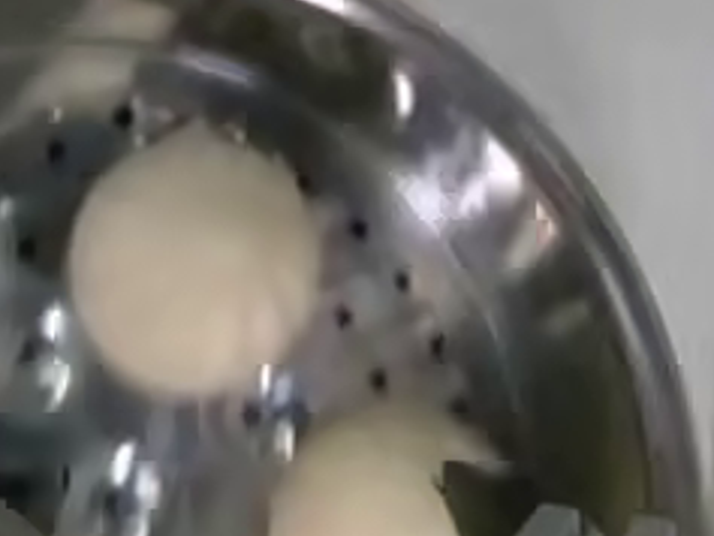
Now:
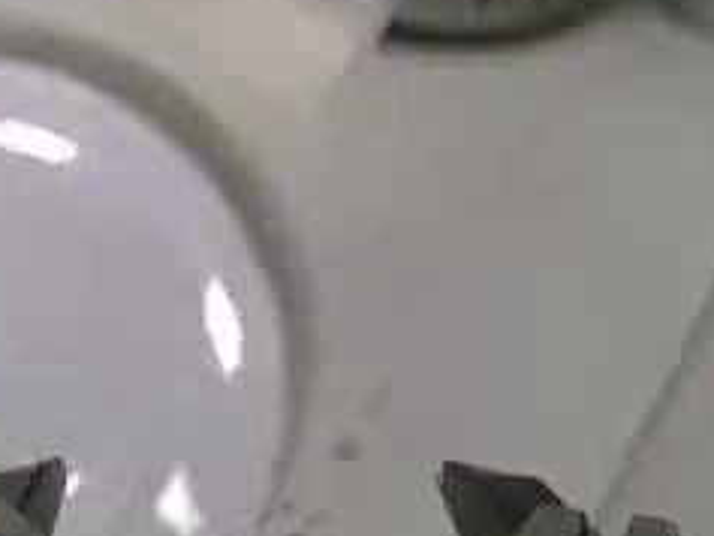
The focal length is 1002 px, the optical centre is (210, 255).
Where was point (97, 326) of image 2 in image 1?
out of view
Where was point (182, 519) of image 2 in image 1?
out of view
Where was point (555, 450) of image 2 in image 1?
out of view
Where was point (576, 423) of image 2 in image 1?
out of view
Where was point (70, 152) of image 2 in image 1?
out of view
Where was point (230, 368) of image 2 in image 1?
out of view
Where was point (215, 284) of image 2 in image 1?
out of view
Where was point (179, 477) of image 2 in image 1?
out of view
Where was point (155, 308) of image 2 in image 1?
out of view
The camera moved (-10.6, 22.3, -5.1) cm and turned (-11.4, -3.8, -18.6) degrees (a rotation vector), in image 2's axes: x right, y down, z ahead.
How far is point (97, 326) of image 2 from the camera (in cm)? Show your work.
Same point in image 1: out of view, so can't triangulate
Depth by eye ≈ 48.3 cm
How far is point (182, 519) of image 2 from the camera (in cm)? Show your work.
Same point in image 1: out of view, so can't triangulate
Depth by eye ≈ 49.1 cm
